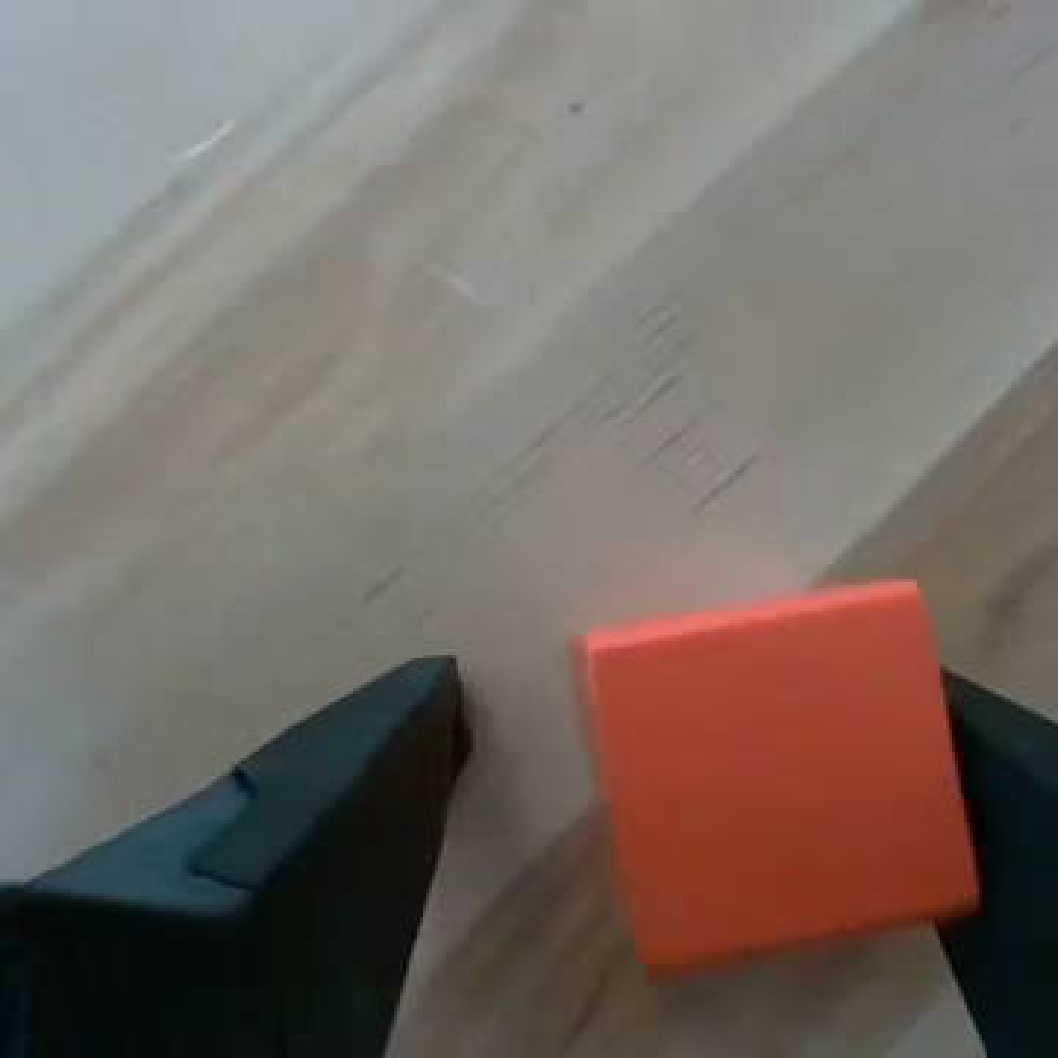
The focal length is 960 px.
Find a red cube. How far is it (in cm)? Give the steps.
Location: (774, 768)
Edge pixels: (608, 807), (952, 744)
Span in the image = √((952 − 608)² + (807 − 744)²) = 350 px
Physical span ≈ 2.9 cm
Distance from the camera = focal length × physical span / span in the image = 960 × 2.9 / 350 = 8.0 cm
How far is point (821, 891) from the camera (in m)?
0.079
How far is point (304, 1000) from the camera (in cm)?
6.1
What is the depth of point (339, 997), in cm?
6.8
